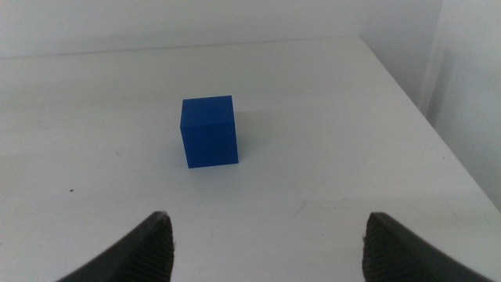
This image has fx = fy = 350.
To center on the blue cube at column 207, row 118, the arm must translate left.
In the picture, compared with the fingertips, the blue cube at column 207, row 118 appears higher.
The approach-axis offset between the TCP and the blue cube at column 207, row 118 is 21.8 centimetres.
